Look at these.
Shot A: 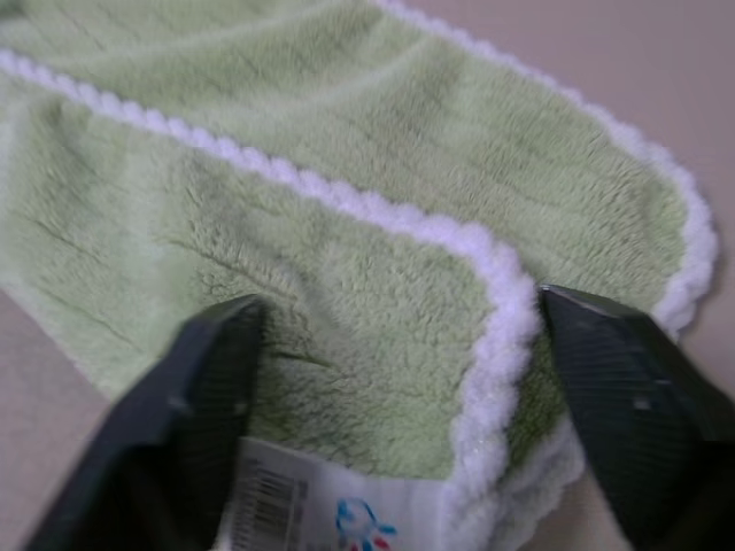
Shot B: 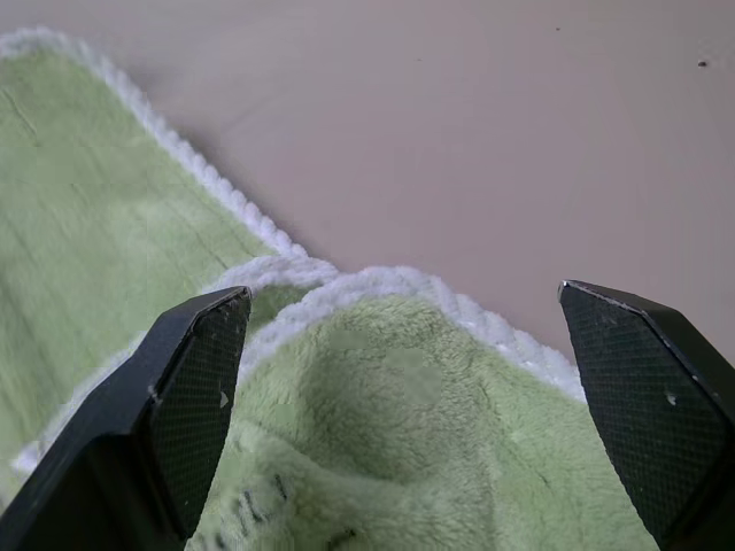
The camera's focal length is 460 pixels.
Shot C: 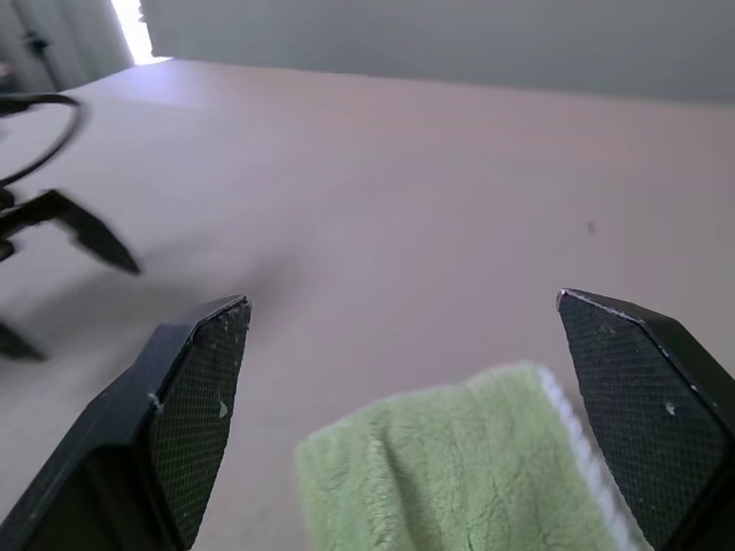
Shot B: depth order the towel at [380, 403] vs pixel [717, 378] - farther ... the towel at [380, 403]
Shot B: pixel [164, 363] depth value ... 6.5 centimetres
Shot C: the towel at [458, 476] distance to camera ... 18.5 centimetres
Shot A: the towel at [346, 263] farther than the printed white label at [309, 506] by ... 2.2 centimetres
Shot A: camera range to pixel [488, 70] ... 13.2 centimetres
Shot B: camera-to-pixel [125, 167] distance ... 20.2 centimetres
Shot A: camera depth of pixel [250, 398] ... 8.5 centimetres
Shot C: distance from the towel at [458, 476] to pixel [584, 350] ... 11.4 centimetres
